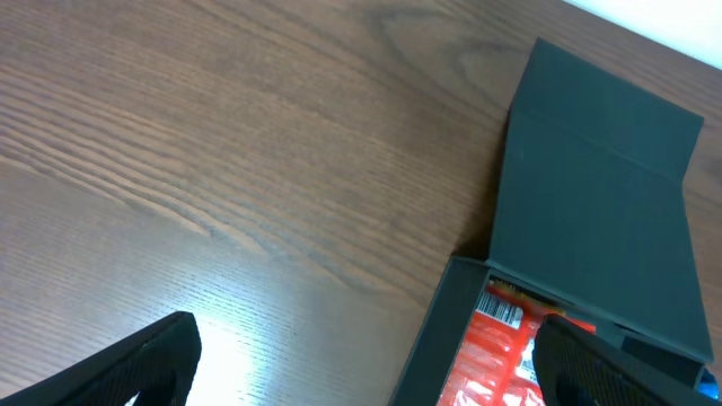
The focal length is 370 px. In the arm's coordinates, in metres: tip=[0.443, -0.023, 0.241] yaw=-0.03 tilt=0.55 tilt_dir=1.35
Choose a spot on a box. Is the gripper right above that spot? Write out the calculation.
Box: at (590, 247)
Where the gripper would land: (330, 260)
Gap right in the image ≈ 0.220 m
Gap up in the image ≈ 0.017 m
Image right, in the arm's axes = (cos(yaw), sin(yaw)) = (cos(-0.03), sin(-0.03)) = (1.000, -0.030)
Image up, in the arm's axes = (-sin(yaw), cos(yaw)) = (0.030, 1.000)
Move = gap right × image right + gap up × image up = 0.220 × (1.000, -0.030) + 0.017 × (0.030, 1.000) = (0.221, 0.010) m
Goal = tip + move = (0.443, -0.023) + (0.221, 0.010) = (0.664, -0.013) m
Distance to move = √(0.221² + 0.010²) = 0.221 m
Lined up (within 0.02 m)? 0.221 ≥ 0.02, so no
